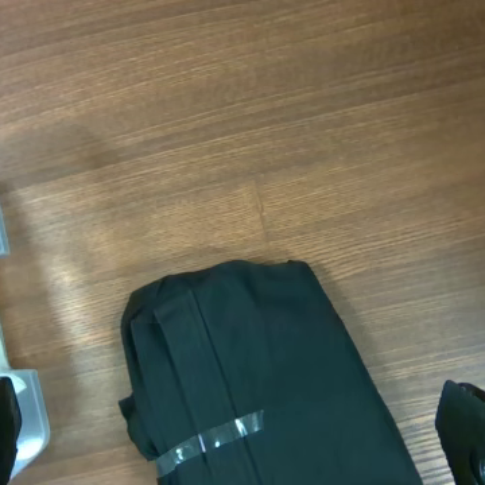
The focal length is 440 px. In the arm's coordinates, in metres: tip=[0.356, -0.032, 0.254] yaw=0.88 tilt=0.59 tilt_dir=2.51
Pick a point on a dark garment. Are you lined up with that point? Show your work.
Dark garment: pixel (237, 344)
Going straight down, the gripper lands at: (250, 338)
Error right in the picture ≈ -0.010 m
Error up in the picture ≈ -0.004 m
Picture right, in the arm's axes = (cos(yaw), sin(yaw)) = (cos(0.88), sin(0.88)) = (0.637, 0.771)
Picture up, in the arm's axes = (-sin(yaw), cos(yaw)) = (-0.771, 0.637)
Move = error right × picture right + error up × picture up = -0.010 × (0.637, 0.771) + (-0.004) × (-0.771, 0.637) = (-0.003, -0.010) m
New position = tip + move = (0.356, -0.032) + (-0.003, -0.010) = (0.353, -0.042) m
Length of the move = √((-0.003)² + (-0.010)²) = 0.010 m
Lined up (within 0.02 m)? 0.010 < 0.02, so yes
